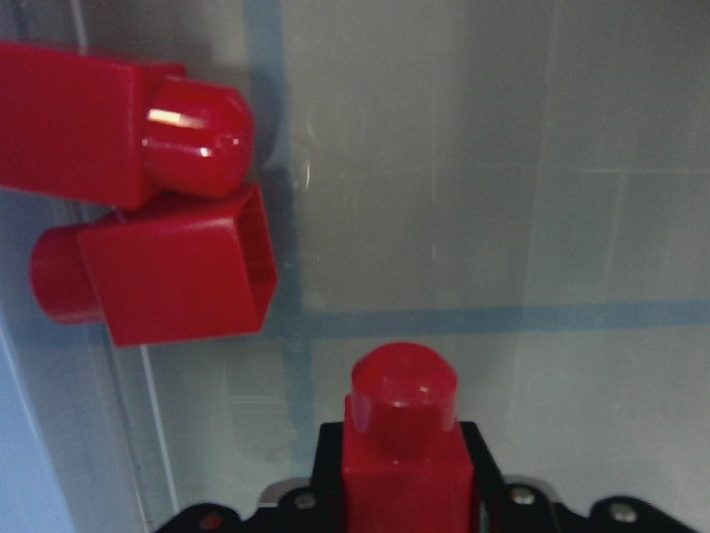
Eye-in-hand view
1. With pixel (29, 247) as zero, what's the depth of pixel (628, 458)?
56 mm
2. Which one is closer up, pixel (496, 187) or pixel (386, 436)?
pixel (386, 436)
3. Could you estimate how far pixel (166, 212) is from the camera?
120 mm
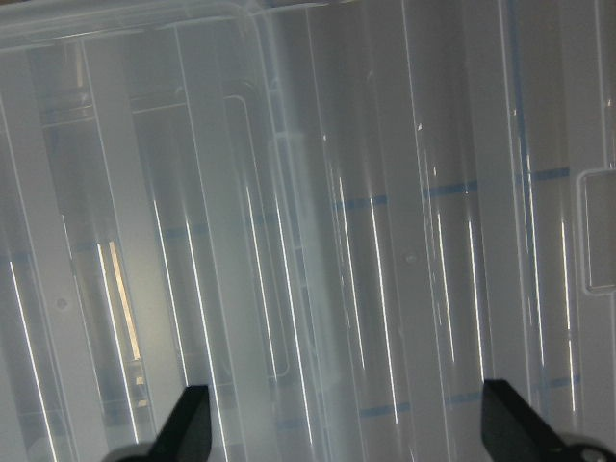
4. Which one is closer up, pixel (195, 445) or pixel (567, 438)?
pixel (195, 445)
5. Could you estimate how far pixel (514, 435) is from the camera?
121 mm
